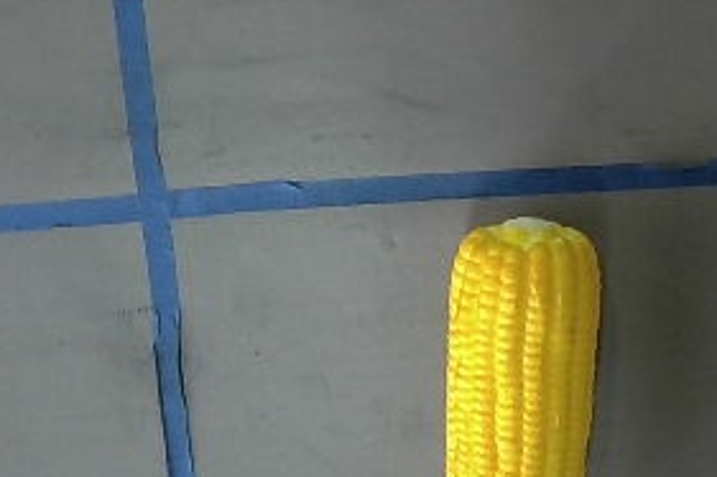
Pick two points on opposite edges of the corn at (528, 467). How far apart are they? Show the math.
True size: about 4.7 cm
Edges: (447, 464), (583, 470)
Size in pixels = sqrt((583 - 447)^2 + (470 - 464)^2) = 136 px
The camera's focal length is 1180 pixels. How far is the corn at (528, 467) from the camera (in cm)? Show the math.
Depth = focal length * true size / size in pixels = 1180 * 4.7 / 136 = 40.8 cm
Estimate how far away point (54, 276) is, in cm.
42.8
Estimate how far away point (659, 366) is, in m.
0.439
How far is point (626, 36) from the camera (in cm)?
41.6
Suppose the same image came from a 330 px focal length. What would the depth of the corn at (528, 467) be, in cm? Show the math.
Depth = focal length * true size / size in pixels = 330 * 4.7 / 136 = 11.4 cm
